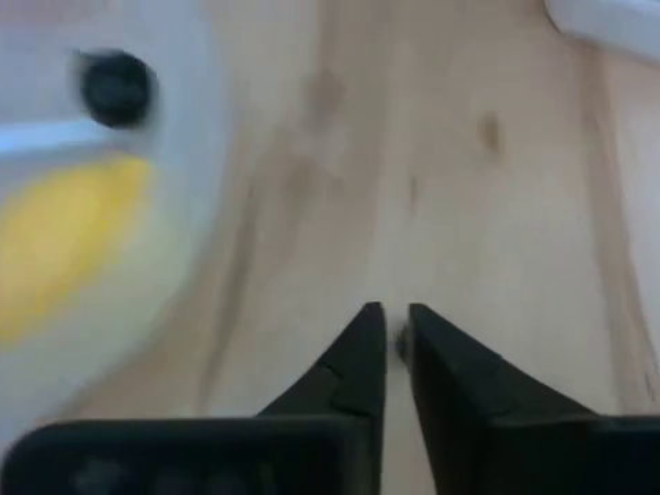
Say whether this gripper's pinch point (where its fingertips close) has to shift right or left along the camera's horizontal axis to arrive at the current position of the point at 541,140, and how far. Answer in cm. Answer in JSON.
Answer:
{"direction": "right", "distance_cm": 6.2}

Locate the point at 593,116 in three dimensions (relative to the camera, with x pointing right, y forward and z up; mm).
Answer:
(105, 170, 52)

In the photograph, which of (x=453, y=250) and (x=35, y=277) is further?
(x=453, y=250)

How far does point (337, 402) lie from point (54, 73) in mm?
183

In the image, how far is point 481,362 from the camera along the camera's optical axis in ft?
0.241

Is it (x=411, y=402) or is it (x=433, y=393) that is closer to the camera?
(x=433, y=393)

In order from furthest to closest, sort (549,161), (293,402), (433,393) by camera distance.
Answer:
(549,161), (433,393), (293,402)

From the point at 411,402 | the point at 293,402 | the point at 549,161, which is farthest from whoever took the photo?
the point at 549,161

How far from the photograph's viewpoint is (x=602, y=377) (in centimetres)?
12.9

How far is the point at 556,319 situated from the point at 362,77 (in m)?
0.118

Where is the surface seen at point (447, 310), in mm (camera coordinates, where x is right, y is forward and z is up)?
(38, 141, -20)

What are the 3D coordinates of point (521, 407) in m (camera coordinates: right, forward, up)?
(0.026, 0.059, -0.022)

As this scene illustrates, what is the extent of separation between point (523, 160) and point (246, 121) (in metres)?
0.105

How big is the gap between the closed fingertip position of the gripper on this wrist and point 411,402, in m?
0.035

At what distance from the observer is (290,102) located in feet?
0.580

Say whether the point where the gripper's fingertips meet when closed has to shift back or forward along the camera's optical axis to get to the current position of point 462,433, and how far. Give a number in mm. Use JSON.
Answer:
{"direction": "back", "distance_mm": 39}

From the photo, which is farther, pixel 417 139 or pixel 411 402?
pixel 417 139

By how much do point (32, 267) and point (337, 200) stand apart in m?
0.091

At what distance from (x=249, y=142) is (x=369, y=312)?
0.317 feet

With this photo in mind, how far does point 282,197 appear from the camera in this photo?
160 millimetres

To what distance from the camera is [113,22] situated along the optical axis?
0.613 ft

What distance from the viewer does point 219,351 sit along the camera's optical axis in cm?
13.8

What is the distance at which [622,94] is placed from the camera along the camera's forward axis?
0.175m

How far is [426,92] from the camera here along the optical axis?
0.178 metres

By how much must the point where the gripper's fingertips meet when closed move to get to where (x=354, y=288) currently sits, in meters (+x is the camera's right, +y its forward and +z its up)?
(-0.011, 0.037, 0.005)

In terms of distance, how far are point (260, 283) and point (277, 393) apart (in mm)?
35

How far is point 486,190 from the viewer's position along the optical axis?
158 mm
